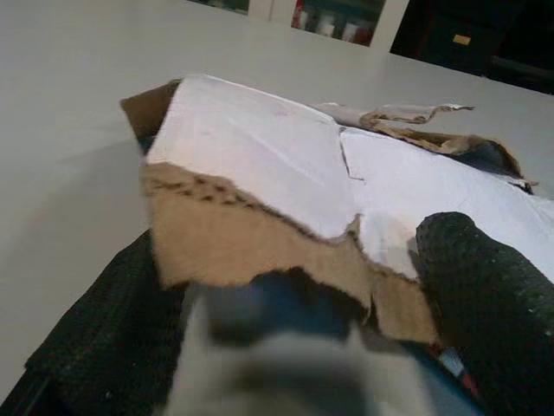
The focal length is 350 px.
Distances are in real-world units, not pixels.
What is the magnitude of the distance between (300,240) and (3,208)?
10.3cm

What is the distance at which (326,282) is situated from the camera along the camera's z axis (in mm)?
67

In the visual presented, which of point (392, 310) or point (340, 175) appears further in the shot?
point (340, 175)

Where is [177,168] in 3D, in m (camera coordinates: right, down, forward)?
(-0.020, -0.008, 0.068)

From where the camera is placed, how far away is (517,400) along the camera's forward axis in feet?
0.202

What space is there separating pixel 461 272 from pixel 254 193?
0.161 feet

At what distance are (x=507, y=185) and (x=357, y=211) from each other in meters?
0.103

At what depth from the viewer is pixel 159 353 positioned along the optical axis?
72 millimetres

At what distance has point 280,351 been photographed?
9.3 centimetres

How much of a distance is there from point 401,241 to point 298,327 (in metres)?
0.040

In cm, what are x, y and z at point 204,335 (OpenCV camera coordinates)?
(-2.0, 3.3, 9.2)

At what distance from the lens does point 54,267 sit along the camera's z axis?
0.098 m

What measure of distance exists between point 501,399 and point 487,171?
130 millimetres

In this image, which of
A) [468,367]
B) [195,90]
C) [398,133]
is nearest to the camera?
[468,367]

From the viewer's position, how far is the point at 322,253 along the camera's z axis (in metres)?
0.073

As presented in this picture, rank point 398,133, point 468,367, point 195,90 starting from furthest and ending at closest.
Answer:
point 398,133 → point 195,90 → point 468,367

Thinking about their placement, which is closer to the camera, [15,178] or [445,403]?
[445,403]

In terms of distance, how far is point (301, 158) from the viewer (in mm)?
107

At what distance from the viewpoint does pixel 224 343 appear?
0.300 ft

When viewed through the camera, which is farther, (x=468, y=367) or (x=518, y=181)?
(x=518, y=181)

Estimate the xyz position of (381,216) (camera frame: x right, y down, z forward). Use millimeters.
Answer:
(32, 3, 114)

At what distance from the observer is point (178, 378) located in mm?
81

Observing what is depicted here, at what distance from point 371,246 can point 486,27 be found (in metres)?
1.052
